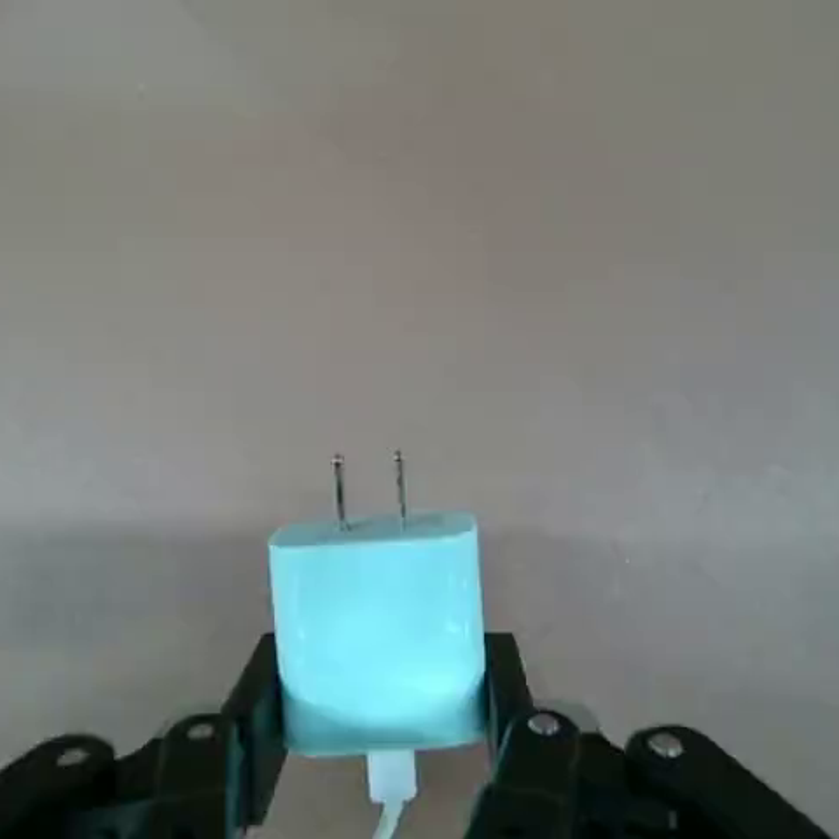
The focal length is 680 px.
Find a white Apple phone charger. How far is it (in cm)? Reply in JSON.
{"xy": [378, 602], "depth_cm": 12.5}
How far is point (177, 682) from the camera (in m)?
0.19
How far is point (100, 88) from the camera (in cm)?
23.0
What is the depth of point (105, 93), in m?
0.23
